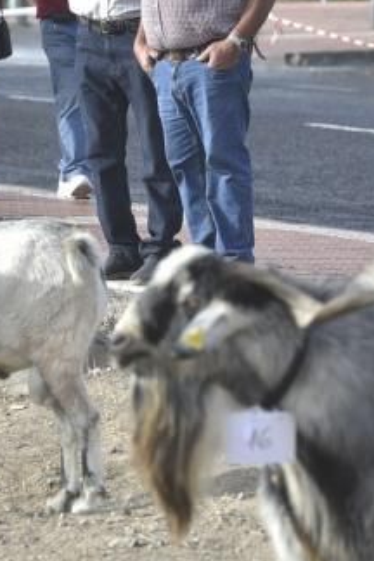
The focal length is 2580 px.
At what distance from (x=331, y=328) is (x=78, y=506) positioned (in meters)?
2.86

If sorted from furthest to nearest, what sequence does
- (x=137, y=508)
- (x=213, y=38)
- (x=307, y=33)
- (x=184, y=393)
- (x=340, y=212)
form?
(x=307, y=33)
(x=340, y=212)
(x=213, y=38)
(x=137, y=508)
(x=184, y=393)

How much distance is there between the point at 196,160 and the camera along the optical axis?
9.98 metres

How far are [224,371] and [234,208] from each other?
457cm

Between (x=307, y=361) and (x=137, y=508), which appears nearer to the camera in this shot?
(x=307, y=361)

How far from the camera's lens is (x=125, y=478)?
8.43 m

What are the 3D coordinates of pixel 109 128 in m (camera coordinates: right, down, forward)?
(-0.32, -0.64, 10.87)

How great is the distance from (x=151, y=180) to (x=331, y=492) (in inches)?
212

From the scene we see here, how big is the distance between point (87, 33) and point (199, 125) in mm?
1264

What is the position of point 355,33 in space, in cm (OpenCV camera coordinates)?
(198, -290, 3039)

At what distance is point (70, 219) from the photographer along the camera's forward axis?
1275cm

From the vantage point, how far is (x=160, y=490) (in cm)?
515

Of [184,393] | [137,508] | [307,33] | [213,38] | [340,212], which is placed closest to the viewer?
[184,393]

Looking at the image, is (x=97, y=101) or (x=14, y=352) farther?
(x=97, y=101)

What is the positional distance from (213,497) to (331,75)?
17145mm

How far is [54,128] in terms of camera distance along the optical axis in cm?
1852

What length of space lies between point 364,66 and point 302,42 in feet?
7.77

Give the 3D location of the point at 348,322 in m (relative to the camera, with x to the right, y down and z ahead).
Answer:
(0.34, 0.09, 5.42)

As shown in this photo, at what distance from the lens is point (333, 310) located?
17.3 ft

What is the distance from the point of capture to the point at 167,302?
5197 mm

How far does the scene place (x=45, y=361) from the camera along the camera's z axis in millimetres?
8179

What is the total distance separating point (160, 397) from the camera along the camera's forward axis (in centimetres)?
509

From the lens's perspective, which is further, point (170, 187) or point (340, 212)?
point (340, 212)
